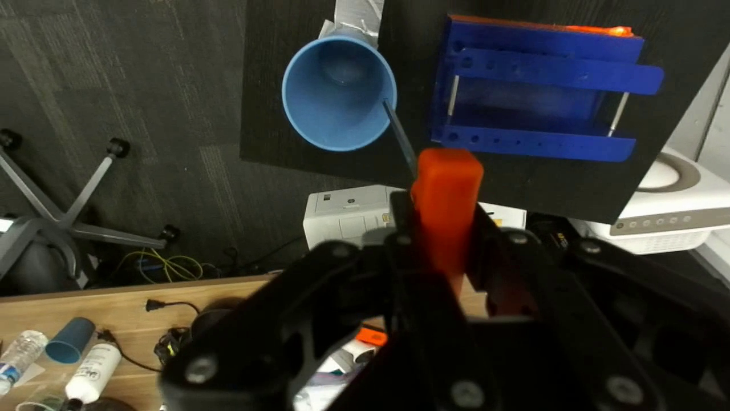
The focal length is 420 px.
Estimate the distance between the camera and the spot at pixel (303, 122). I need it in feet.
Answer: Relative to the camera, the spot at pixel (303, 122) sits at a depth of 1.2 feet.
depth of the spot at pixel (53, 105)
I need it in feet.
Answer: As far as I can tell, the spot at pixel (53, 105) is 4.9 feet from the camera.
What's the depth to the spot at pixel (104, 256)? I need it in feet.
Answer: Looking through the camera, the spot at pixel (104, 256) is about 6.0 feet away.
What's the camera's distance to the spot at pixel (226, 214)? I need it in feet.
Answer: The estimated depth of the spot at pixel (226, 214) from the camera is 5.6 feet.
